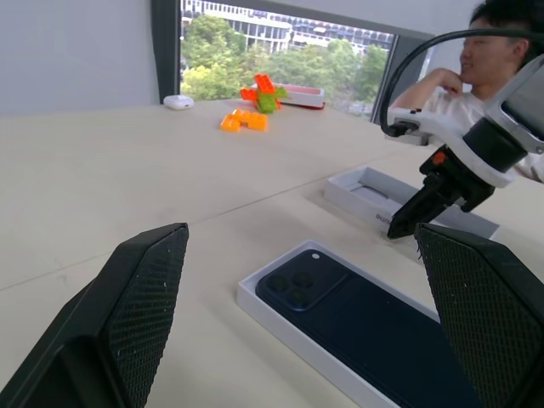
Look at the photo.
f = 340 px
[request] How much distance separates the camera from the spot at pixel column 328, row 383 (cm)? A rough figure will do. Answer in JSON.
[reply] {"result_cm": 20}
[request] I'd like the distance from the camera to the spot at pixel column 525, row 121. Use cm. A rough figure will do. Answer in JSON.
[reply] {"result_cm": 25}
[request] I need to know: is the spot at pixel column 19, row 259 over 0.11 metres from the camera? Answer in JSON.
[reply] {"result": true}
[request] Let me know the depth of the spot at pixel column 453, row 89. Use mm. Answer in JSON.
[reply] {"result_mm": 891}
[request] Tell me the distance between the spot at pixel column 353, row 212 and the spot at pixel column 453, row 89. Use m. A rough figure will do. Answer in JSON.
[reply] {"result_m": 0.72}
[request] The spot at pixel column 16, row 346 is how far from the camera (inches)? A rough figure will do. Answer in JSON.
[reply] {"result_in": 8}
